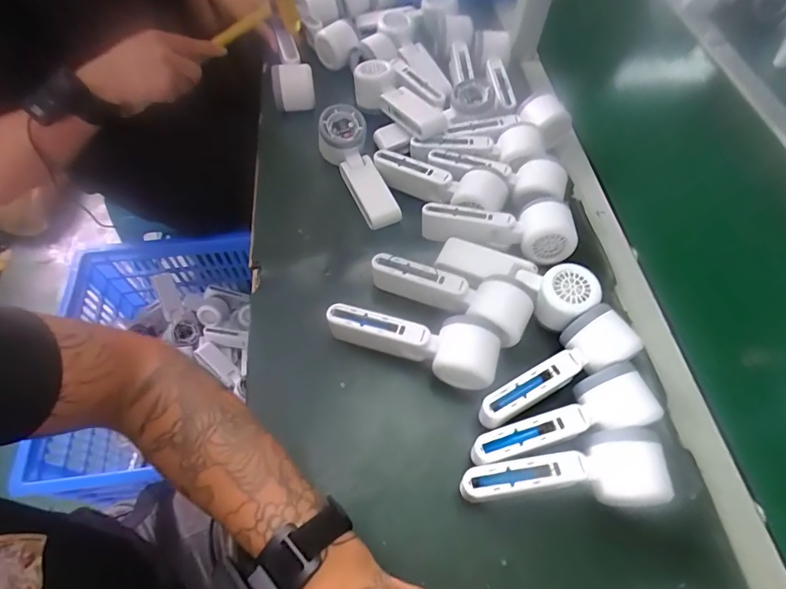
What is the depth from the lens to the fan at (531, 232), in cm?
47.6
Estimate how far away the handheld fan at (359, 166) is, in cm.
54.8
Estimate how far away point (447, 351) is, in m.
0.404
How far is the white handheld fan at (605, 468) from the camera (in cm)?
36.9
